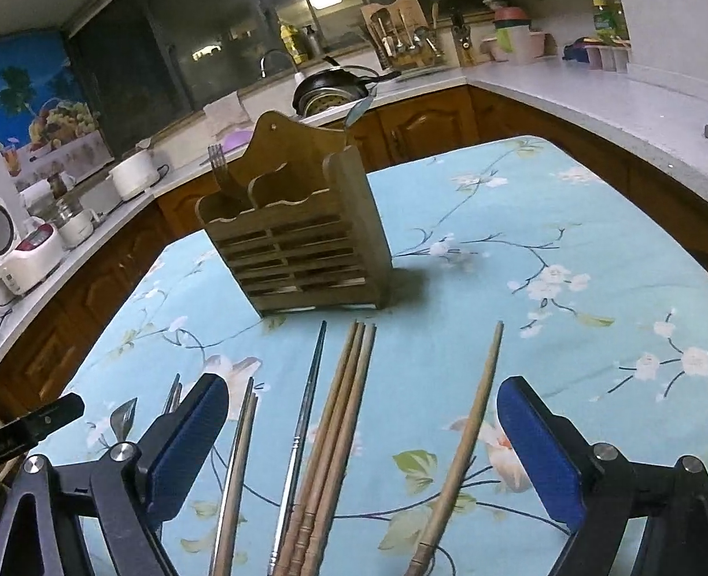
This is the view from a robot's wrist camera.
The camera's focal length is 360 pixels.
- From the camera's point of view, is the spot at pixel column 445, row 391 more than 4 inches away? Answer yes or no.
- Yes
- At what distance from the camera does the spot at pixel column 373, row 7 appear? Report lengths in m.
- 1.288 metres
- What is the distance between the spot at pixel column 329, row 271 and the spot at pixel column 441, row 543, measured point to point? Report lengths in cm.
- 22.1 centimetres
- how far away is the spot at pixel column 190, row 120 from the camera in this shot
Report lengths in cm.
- 166.6 centimetres
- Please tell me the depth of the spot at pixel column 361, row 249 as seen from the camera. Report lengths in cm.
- 27.7 centimetres
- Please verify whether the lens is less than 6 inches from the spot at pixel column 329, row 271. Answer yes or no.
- No
